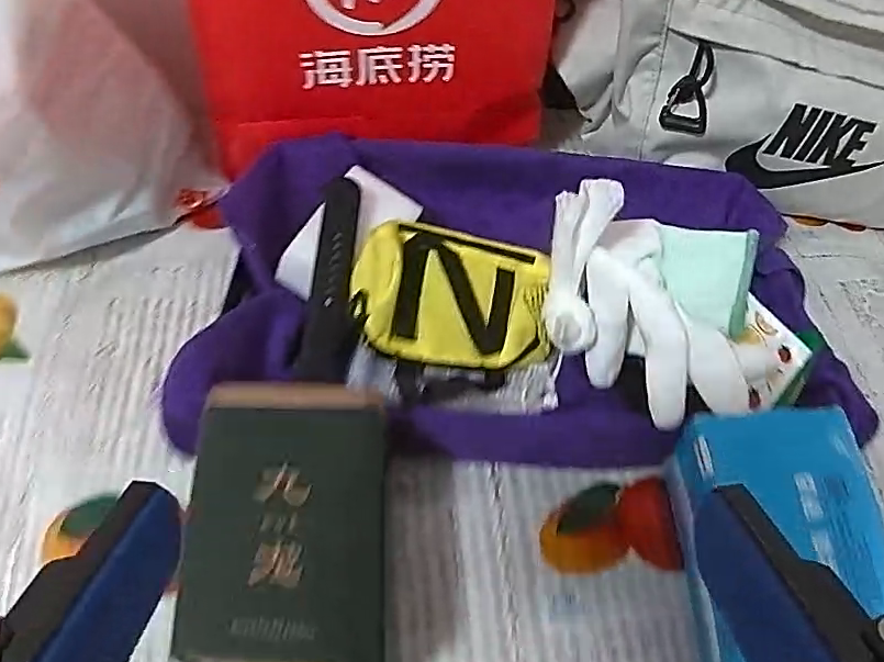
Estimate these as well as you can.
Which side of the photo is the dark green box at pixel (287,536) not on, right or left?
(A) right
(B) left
A
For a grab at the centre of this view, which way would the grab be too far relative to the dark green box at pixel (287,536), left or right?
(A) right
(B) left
A
